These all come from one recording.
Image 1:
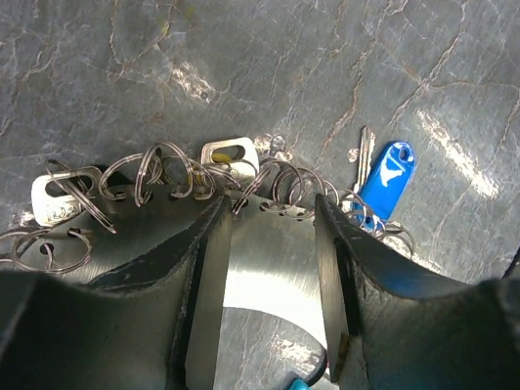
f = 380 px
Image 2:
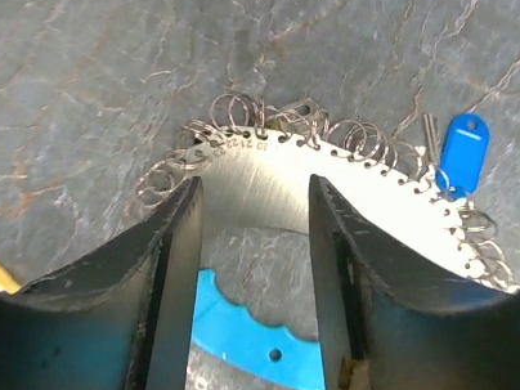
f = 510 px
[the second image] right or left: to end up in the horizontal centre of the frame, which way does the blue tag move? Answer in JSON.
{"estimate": "left"}
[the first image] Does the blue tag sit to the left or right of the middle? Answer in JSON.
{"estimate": "right"}
